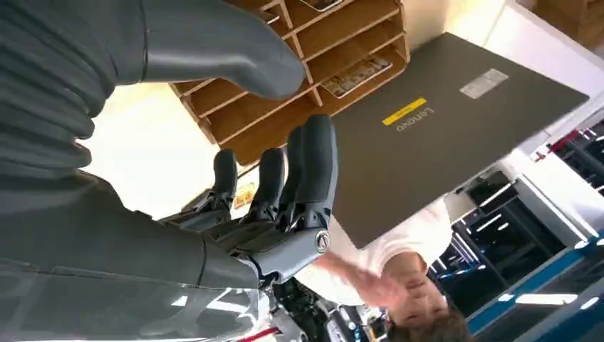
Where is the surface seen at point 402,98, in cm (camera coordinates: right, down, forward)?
(15.3, -11.4, 46.9)

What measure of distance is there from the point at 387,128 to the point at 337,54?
0.634 feet

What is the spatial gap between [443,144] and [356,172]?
4.68 inches

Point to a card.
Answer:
(355, 71)

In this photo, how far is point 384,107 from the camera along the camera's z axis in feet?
1.544

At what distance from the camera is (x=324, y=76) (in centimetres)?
27.4

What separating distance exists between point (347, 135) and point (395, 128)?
0.230ft

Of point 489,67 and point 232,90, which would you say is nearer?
point 232,90

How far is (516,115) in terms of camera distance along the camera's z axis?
15.56 inches

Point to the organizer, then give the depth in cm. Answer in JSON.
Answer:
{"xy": [342, 49], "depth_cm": 28.3}

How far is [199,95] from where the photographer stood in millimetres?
251

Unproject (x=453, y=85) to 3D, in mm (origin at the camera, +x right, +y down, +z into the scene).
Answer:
(224, -131, 455)

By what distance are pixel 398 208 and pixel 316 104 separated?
0.168 metres

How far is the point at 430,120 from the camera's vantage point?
0.431 m

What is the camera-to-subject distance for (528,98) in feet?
1.327

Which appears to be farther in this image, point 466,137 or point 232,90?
point 466,137

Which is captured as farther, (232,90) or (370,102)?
(370,102)

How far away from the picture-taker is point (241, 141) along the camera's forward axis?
11.55 inches

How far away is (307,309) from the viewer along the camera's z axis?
1.710 metres
